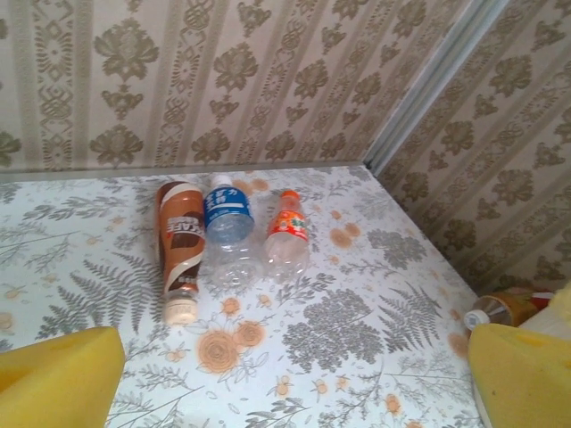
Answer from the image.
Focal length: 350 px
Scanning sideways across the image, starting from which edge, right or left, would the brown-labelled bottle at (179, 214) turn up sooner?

left

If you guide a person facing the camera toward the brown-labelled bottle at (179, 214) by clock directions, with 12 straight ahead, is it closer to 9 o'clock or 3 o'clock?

3 o'clock

